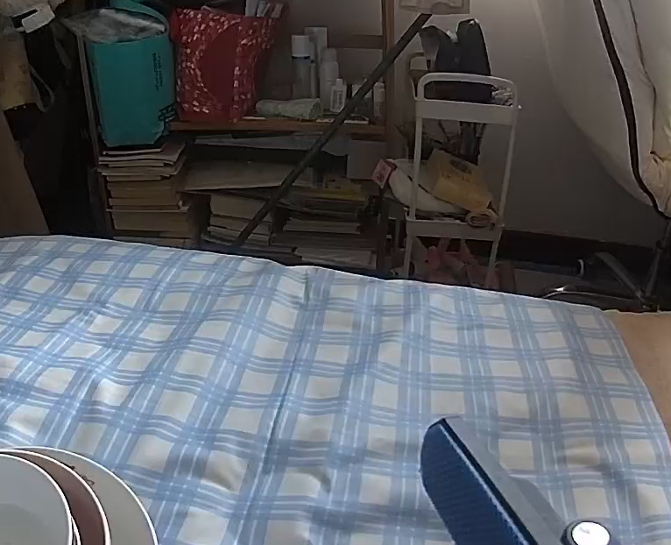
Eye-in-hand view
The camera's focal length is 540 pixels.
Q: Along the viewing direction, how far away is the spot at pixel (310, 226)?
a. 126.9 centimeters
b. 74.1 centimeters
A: a
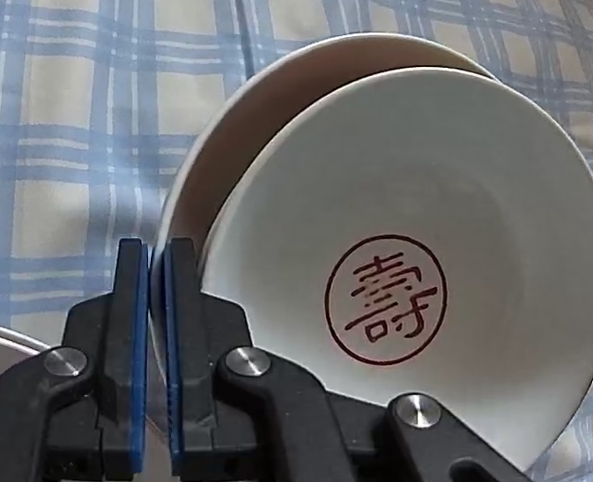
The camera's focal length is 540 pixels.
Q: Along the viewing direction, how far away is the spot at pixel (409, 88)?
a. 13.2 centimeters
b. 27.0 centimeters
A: a
